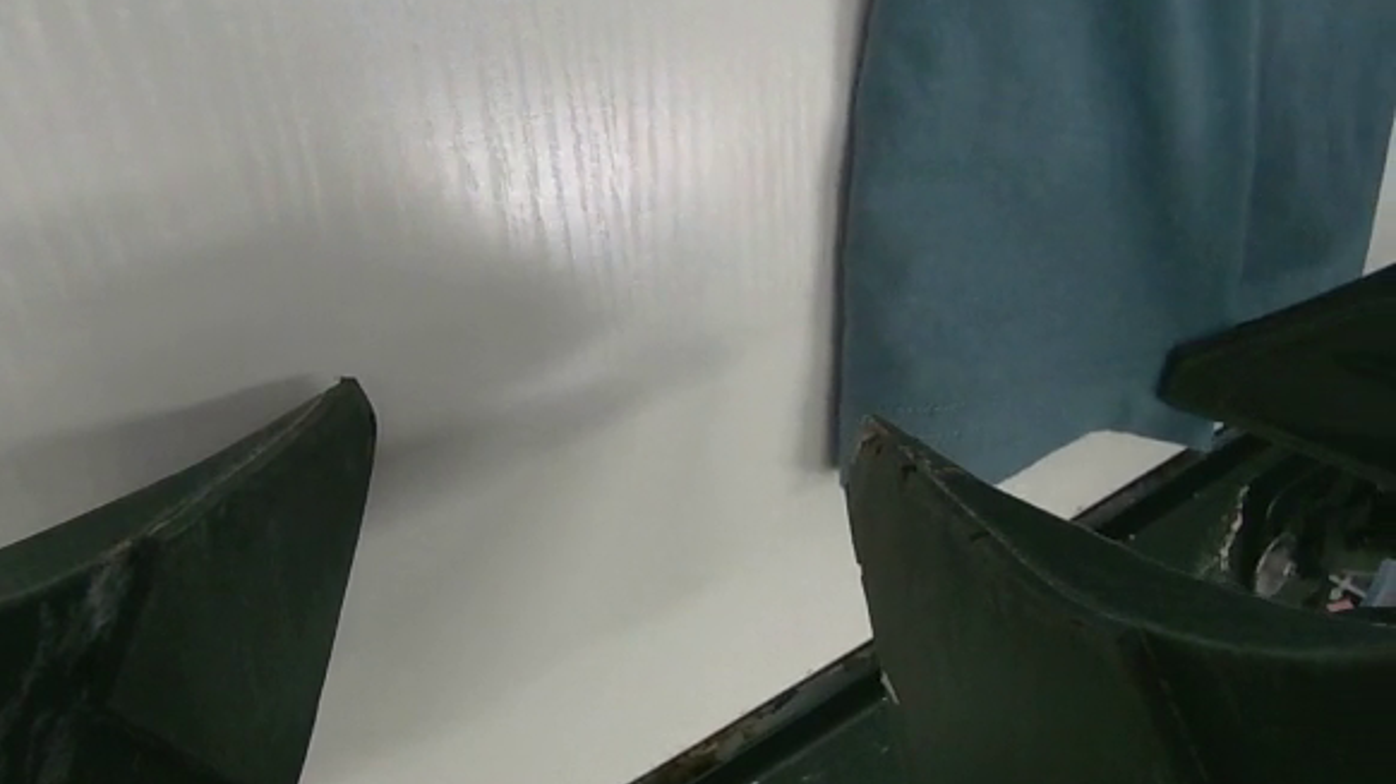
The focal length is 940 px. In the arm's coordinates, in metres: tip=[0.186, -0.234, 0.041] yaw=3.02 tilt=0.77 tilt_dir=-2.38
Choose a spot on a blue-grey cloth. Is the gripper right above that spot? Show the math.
Blue-grey cloth: at (1126, 80)
Where the gripper would land: (524, 385)
Offset right in the picture ~ 0.142 m
Offset up in the picture ~ 0.051 m
Picture right, in the arm's axes = (cos(yaw), sin(yaw)) = (cos(3.02), sin(3.02)) = (-0.993, 0.121)
Picture up, in the arm's axes = (-sin(yaw), cos(yaw)) = (-0.121, -0.993)
Move = offset right * picture right + offset up * picture up = 0.142 * (-0.993, 0.121) + 0.051 * (-0.121, -0.993) = (-0.147, -0.033) m
Goal = tip + move = (0.186, -0.234) + (-0.147, -0.033) = (0.039, -0.267) m
Distance to move = sqrt((-0.147)**2 + (-0.033)**2) = 0.151 m
Lined up (within 0.02 m)? 0.151 >= 0.02, so no
